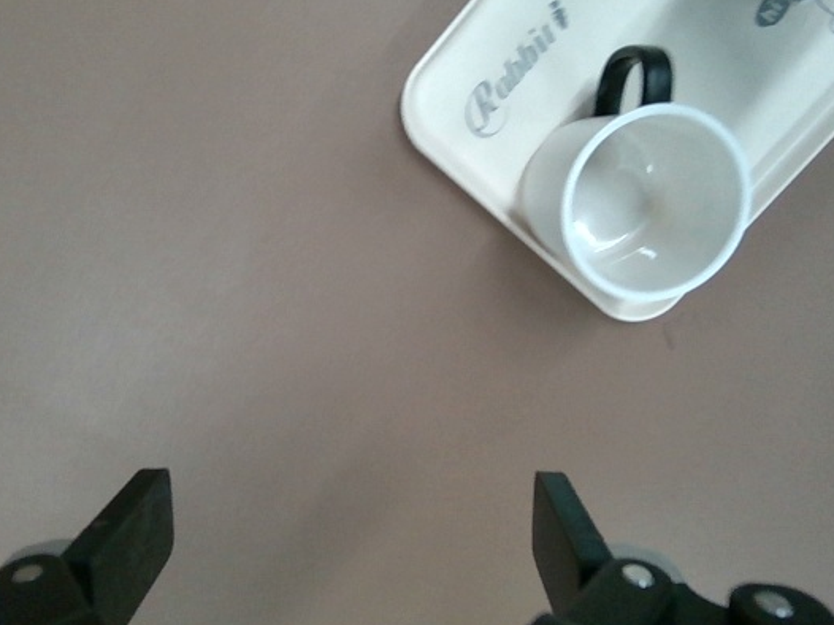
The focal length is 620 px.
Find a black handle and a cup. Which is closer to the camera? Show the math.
Black handle: pixel (655, 61), depth ~ 29.6 cm
Cup: pixel (636, 195), depth ~ 38.2 cm
Depths: 29.6 < 38.2
Closer: black handle
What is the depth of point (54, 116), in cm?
35.2
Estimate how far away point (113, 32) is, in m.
0.344
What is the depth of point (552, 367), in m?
0.407
